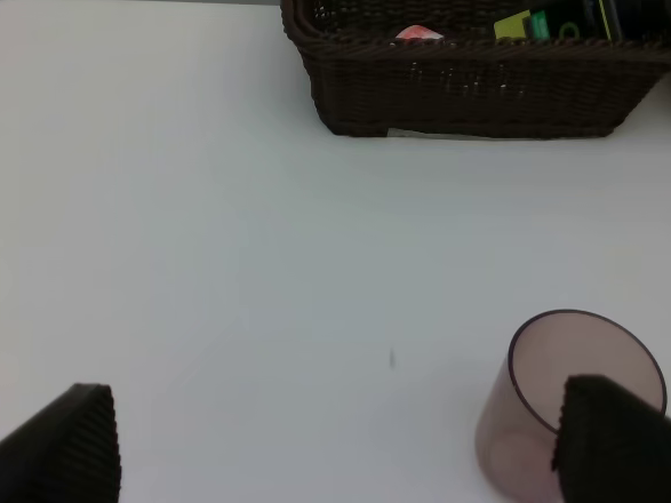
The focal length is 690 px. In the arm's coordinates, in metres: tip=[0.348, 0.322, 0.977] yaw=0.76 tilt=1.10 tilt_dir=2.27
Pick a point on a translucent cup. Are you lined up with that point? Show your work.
Translucent cup: pixel (557, 345)
Where the gripper would land, going straight down: below the picture
Gap right in the picture ≈ 0.135 m
Gap up in the picture ≈ 0.117 m
Picture right, in the arm's axes = (cos(yaw), sin(yaw)) = (cos(0.76), sin(0.76)) = (0.725, 0.689)
Picture up, in the arm's axes = (-sin(yaw), cos(yaw)) = (-0.689, 0.725)
Move = gap right × picture right + gap up × picture up = 0.135 × (0.725, 0.689) + 0.117 × (-0.689, 0.725) = (0.017, 0.178) m
Goal = tip + move = (0.348, 0.322) + (0.017, 0.178) = (0.365, 0.500) m
Length of the move = √(0.017² + 0.178²) = 0.179 m
Lined up (within 0.02 m)? 0.179 ≥ 0.02, so no
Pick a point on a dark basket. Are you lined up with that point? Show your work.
Dark basket: pixel (473, 85)
Where the gripper would land, going straight down: below the picture
Gap right in the picture ≈ 0.134 m
Gap up in the picture ≈ 0.341 m
Picture right, in the arm's axes = (cos(yaw), sin(yaw)) = (cos(0.76), sin(0.76)) = (0.725, 0.689)
Picture up, in the arm's axes = (-sin(yaw), cos(yaw)) = (-0.689, 0.725)
Move = gap right × picture right + gap up × picture up = 0.134 × (0.725, 0.689) + 0.341 × (-0.689, 0.725) = (-0.138, 0.340) m
Goal = tip + move = (0.348, 0.322) + (-0.138, 0.340) = (0.210, 0.662) m
Length of the move = √((-0.138)² + 0.340²) = 0.367 m
Lined up (within 0.02 m)? 0.367 ≥ 0.02, so no
